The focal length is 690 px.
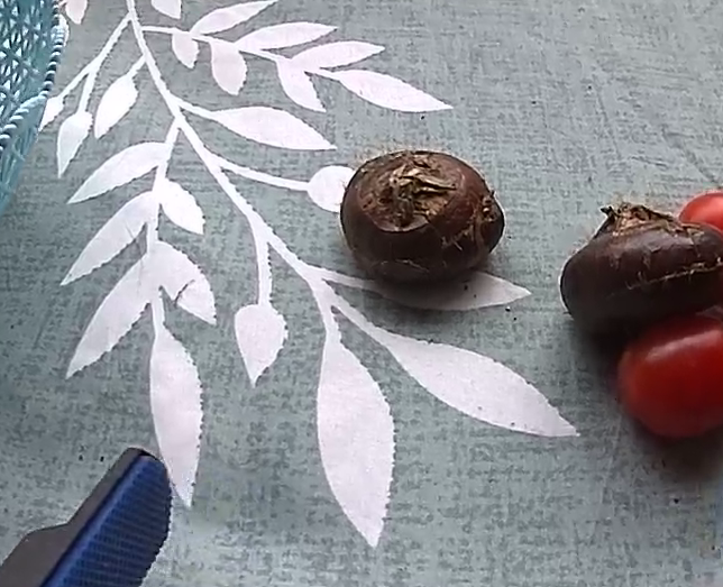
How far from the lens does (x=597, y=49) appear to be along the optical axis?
24.6 centimetres

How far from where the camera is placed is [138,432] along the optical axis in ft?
0.517

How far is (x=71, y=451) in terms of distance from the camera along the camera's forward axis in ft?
0.507

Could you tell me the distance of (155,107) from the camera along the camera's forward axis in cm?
23.6

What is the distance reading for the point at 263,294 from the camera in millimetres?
181

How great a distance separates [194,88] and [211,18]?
1.90 inches

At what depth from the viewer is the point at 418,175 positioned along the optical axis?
17.3 centimetres

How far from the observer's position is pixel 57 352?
0.565 feet

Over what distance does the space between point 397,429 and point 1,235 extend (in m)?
0.142

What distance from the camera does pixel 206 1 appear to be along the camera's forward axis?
28.0cm

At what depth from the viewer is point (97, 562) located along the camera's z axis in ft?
0.298

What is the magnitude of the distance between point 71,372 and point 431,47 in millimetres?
172

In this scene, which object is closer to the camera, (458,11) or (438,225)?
(438,225)

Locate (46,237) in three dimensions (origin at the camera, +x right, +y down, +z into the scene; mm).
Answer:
(-99, -16, 200)

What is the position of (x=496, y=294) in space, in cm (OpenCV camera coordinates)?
(3.5, 0.0, 17.8)

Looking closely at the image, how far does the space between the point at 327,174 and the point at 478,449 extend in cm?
9.9

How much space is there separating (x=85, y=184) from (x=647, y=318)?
0.174m

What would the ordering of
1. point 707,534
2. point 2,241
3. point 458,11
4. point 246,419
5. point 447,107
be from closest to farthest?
1. point 707,534
2. point 246,419
3. point 2,241
4. point 447,107
5. point 458,11

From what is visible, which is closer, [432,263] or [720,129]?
[432,263]

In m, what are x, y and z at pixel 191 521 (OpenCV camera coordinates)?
(-0.038, 0.050, 0.143)

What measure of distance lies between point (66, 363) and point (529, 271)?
0.413ft

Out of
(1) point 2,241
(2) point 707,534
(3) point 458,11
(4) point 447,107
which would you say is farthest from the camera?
(3) point 458,11
